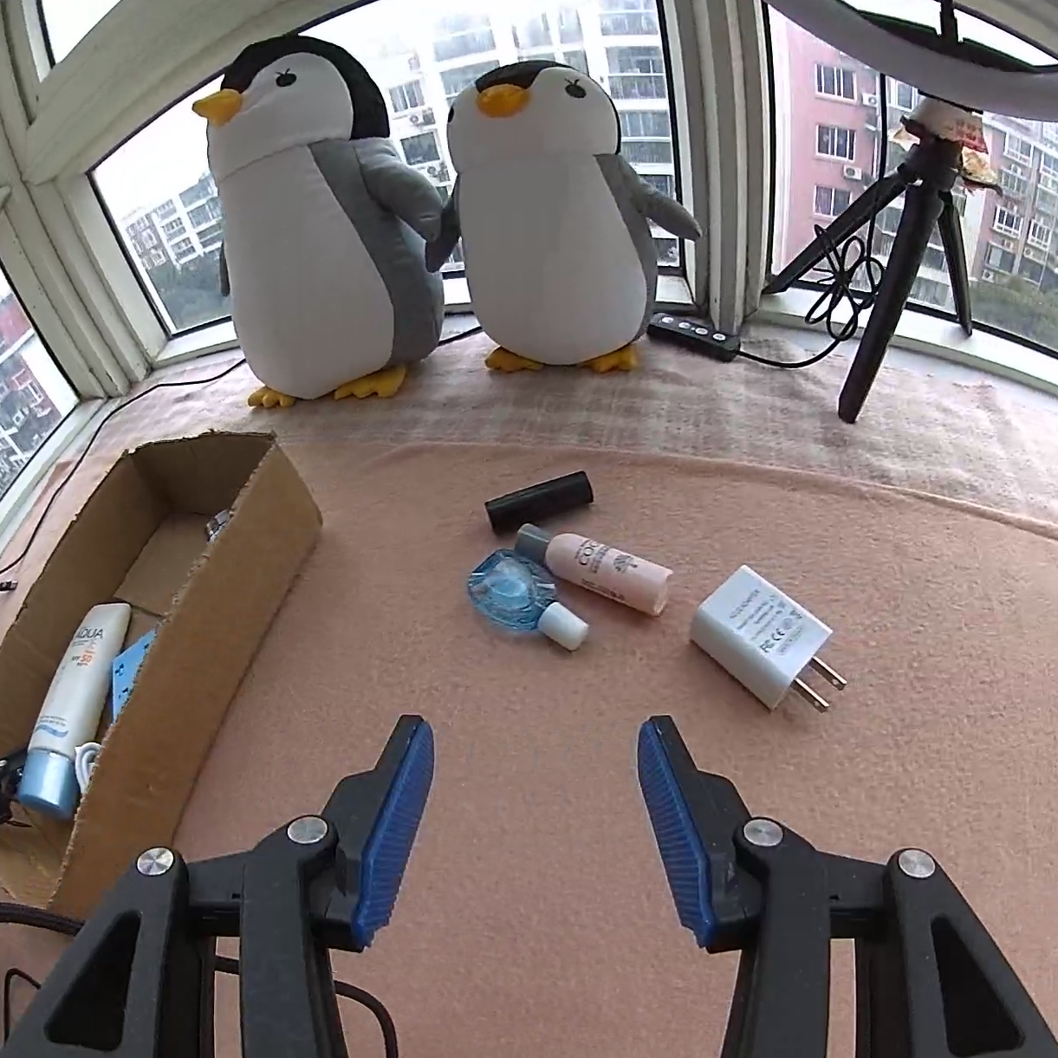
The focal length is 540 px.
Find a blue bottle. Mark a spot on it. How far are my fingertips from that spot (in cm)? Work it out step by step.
Where the fingertips would meet: at (538, 738), depth ≈ 12.9 cm
Blue bottle: at (509, 588), depth ≈ 22.2 cm
Ahead = object depth - fingertip depth = 22.2 - 12.9 = 9.3 cm
Right of the fingertips ≈ -1.1 cm
Down from the fingertips ≈ -3.7 cm
Total distance = √(ahead² + right² + down²) = √(9.3² + (-1.1)² + (-3.7)²) = 10.1 cm
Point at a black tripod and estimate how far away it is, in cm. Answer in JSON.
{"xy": [918, 217], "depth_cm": 18.4}
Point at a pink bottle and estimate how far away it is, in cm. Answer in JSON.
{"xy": [625, 577], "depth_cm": 21.3}
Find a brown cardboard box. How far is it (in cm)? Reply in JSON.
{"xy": [133, 546], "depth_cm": 29.5}
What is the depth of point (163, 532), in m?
0.308
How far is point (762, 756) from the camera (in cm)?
18.0
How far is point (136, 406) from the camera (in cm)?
48.5
